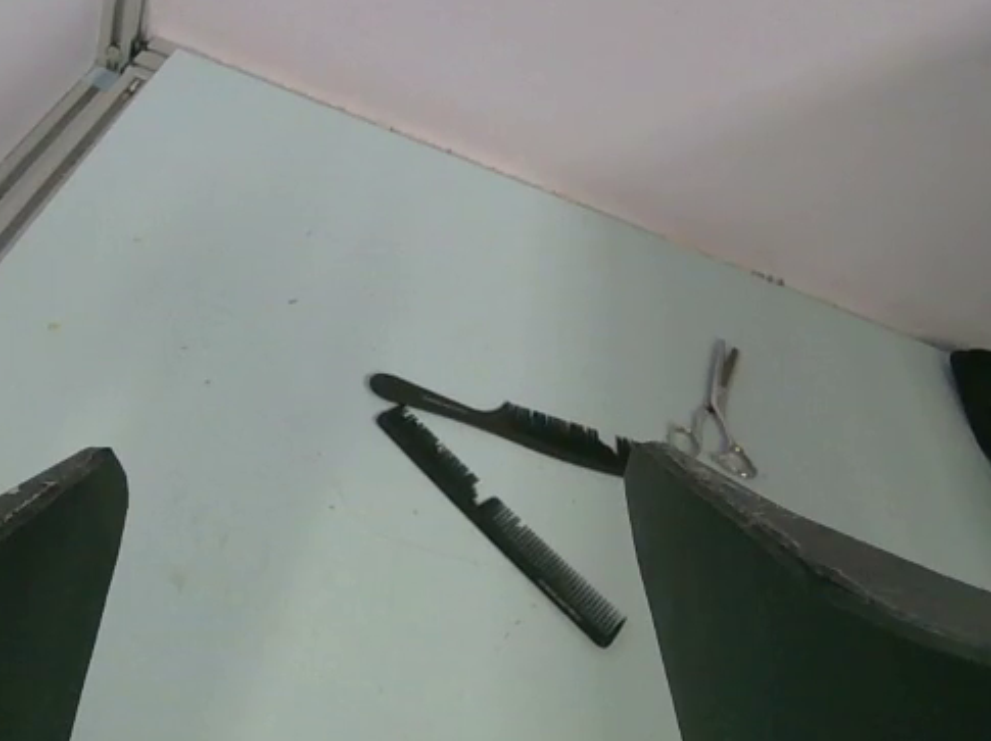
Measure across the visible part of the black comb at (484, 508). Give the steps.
Real size ≈ 18.4 cm
Endpoints: (385, 411), (616, 636)
Apparent size = sqrt((616 - 385)^2 + (636 - 411)^2) = 322 px
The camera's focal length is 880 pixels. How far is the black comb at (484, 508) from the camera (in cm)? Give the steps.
Distance = focal length * real size / apparent size = 880 * 18.4 / 322 = 50.3 cm
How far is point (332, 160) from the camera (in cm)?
70.9
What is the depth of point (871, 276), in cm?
80.0
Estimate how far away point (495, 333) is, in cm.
62.6
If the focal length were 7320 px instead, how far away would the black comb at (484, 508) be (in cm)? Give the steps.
Distance = focal length * real size / apparent size = 7320 * 18.4 / 322 = 418.3 cm
